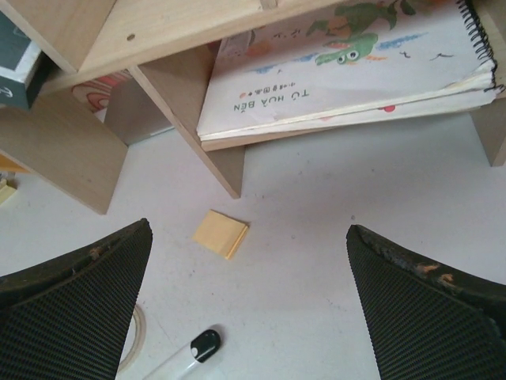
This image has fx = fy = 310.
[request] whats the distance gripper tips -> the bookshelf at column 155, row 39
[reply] 0.197 m
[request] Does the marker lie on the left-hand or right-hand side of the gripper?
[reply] left
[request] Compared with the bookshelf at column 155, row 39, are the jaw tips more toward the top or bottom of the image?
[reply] bottom
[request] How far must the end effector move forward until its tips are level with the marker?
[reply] 0.009 m
